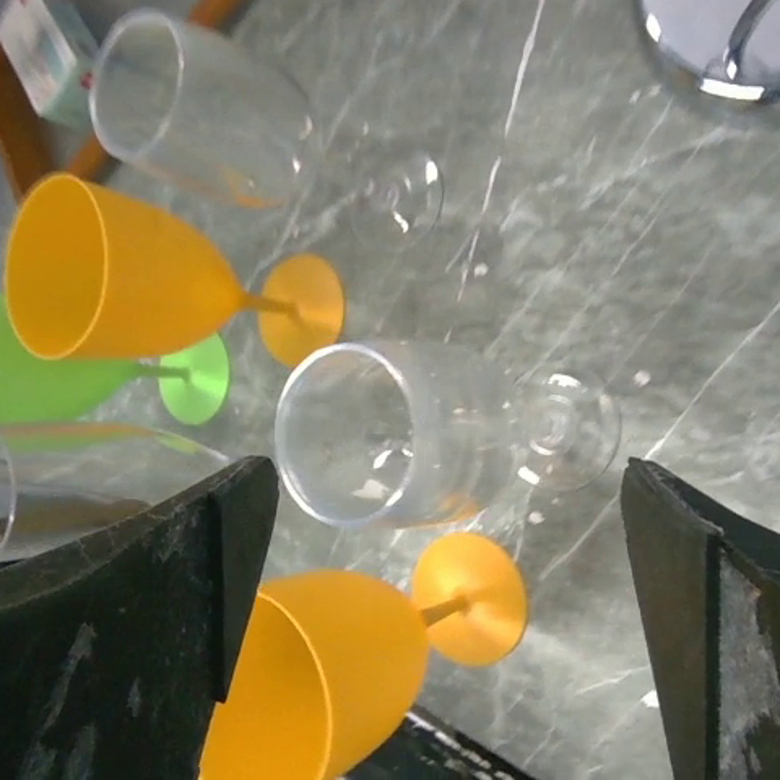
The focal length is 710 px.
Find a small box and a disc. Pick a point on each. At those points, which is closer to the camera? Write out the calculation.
Small box: at (44, 36), depth ~ 52.7 cm
Disc: at (465, 567), depth ~ 40.0 cm
Depths: 40.0 < 52.7
Answer: disc
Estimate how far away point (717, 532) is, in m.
0.097
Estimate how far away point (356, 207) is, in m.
0.446
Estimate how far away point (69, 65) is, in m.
0.512
